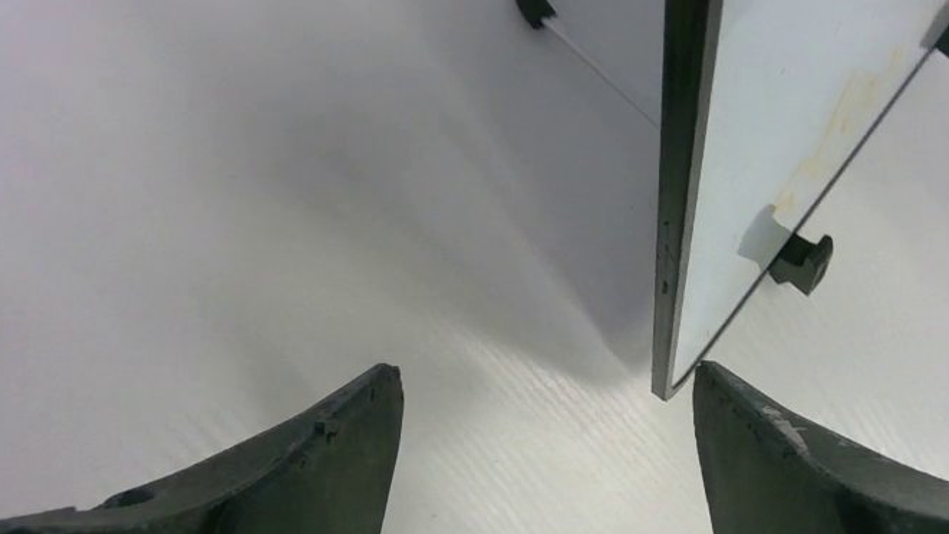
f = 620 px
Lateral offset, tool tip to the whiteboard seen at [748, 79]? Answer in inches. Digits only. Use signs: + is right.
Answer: +1.2
